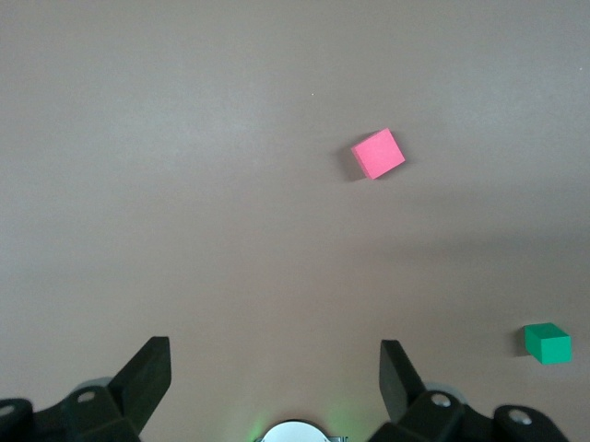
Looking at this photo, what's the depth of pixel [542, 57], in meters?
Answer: ~0.572 m
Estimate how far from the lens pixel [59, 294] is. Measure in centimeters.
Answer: ~69.7 cm
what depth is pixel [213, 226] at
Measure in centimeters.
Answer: ~65.4 cm
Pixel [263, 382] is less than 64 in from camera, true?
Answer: Yes
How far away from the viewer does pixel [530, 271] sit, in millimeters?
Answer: ~640 mm
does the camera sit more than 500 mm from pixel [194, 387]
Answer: Yes
